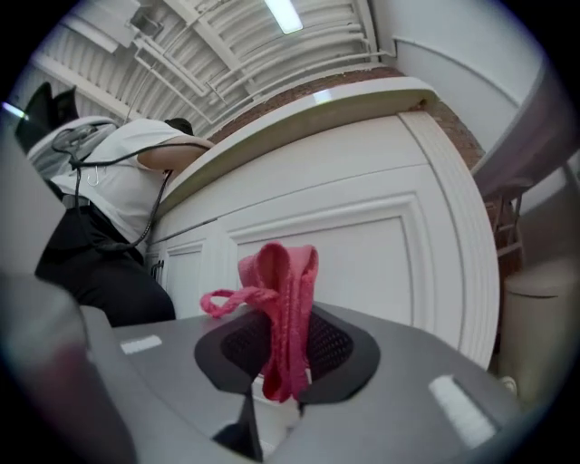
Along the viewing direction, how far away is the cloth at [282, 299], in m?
About 0.08 metres from the camera.
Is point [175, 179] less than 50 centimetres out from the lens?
Yes
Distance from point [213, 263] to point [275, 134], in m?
Approximately 0.21 metres.
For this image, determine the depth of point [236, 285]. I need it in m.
0.16 metres.
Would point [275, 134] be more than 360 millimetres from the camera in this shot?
No
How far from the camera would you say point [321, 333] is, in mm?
That's 71 millimetres.
